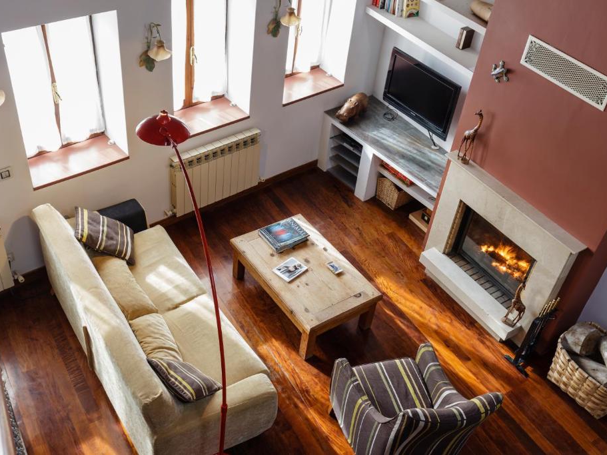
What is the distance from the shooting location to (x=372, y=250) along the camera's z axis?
631cm

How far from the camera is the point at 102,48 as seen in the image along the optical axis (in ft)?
16.5

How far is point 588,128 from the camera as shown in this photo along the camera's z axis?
14.1 feet

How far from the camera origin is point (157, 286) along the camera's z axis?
16.5ft

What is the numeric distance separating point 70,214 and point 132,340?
183 centimetres

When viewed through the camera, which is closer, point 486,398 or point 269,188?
point 486,398

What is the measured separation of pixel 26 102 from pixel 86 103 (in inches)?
20.8

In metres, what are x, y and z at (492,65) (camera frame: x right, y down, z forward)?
(1.40, -1.20, 4.80)

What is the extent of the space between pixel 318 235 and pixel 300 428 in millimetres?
1700

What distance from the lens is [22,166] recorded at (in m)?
4.90

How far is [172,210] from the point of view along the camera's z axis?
20.3 feet

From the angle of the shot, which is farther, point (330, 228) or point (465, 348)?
point (330, 228)

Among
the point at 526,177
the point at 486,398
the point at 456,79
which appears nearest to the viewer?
the point at 486,398

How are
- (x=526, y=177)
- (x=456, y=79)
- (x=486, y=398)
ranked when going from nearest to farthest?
(x=486, y=398), (x=526, y=177), (x=456, y=79)

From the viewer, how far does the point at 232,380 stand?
439cm

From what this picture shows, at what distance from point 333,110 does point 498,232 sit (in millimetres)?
2311

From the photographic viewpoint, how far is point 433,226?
5952mm

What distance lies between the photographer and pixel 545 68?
14.4 ft

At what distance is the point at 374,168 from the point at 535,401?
8.94 ft

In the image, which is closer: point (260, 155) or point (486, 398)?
point (486, 398)

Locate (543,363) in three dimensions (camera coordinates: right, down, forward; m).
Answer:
(2.01, 1.14, 5.42)

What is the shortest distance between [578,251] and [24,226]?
4.27 m

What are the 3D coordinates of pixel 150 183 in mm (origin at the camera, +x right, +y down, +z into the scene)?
(-1392, -401, 5839)
